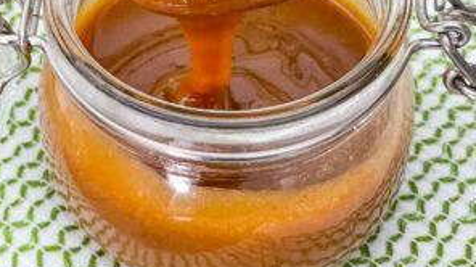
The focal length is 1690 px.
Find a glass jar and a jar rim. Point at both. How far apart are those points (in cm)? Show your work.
Glass jar: pixel (225, 156), depth: about 34.6 cm
Jar rim: pixel (198, 118), depth: about 34.2 cm
Offset in the image plane: about 1.0 cm
Depth offset = 34.6 - 34.2 = 0.4 cm
Total distance = sqrt(offset in the image plane^2 + depth offset^2) = sqrt(1.0^2 + 0.4^2) = 1.1 cm
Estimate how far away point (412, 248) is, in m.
0.383
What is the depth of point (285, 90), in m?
0.376
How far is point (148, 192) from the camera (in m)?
0.357
